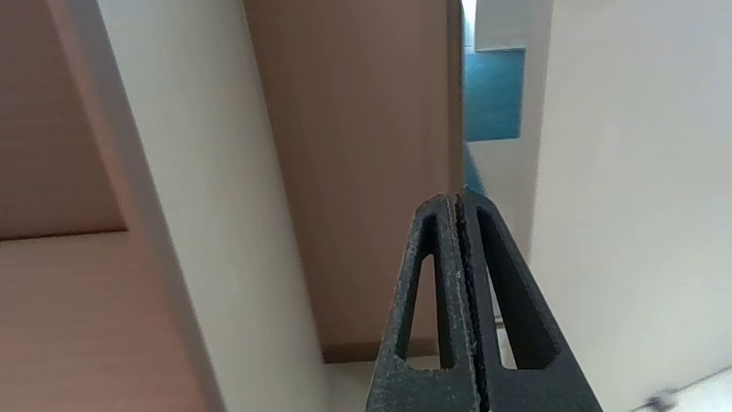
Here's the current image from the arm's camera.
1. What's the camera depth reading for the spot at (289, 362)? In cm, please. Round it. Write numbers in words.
Seventy-four centimetres.
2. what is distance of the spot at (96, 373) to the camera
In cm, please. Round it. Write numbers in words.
Fifty-seven centimetres.
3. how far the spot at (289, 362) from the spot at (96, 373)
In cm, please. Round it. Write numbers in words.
Twenty-five centimetres.
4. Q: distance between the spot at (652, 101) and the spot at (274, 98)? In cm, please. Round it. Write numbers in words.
Fifty-one centimetres.
